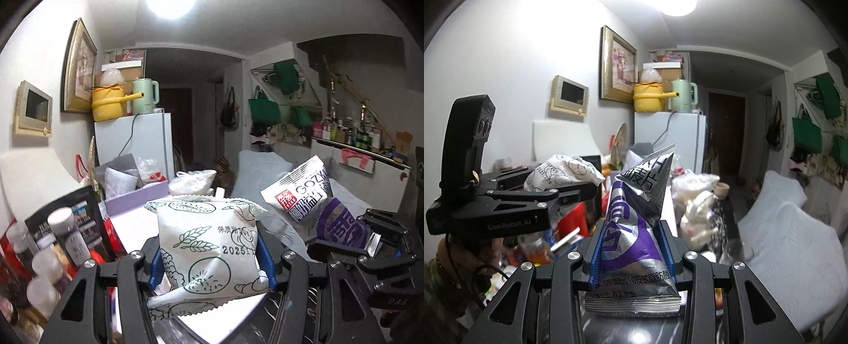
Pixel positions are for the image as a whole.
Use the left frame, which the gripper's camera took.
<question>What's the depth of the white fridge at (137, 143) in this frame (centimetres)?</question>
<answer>~95.5 cm</answer>
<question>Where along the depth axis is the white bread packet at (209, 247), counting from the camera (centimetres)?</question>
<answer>~6.6 cm</answer>
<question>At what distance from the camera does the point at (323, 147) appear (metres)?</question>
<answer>~1.438 m</answer>
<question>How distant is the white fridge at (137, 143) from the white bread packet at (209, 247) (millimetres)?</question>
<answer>~1028 mm</answer>
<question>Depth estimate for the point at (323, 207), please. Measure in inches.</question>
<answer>~3.9 in</answer>
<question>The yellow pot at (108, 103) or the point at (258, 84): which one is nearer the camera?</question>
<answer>The yellow pot at (108, 103)</answer>
